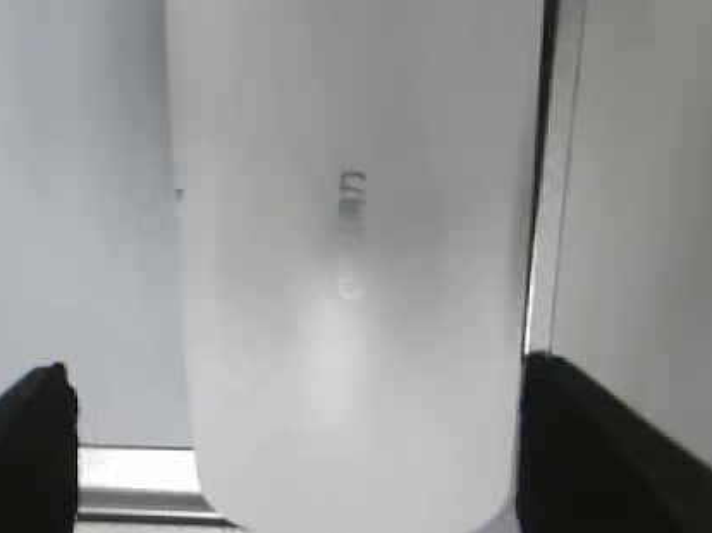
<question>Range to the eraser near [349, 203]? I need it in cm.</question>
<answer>around 16.7 cm</answer>
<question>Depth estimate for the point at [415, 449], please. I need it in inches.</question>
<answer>around 7.0 in</answer>
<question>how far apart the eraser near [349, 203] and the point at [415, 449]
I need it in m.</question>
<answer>around 0.053 m</answer>
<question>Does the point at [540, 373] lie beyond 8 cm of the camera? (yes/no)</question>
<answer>yes</answer>
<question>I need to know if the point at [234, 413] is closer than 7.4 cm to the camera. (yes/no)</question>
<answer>no</answer>
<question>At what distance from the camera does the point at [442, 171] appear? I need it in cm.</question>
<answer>around 16.6 cm</answer>
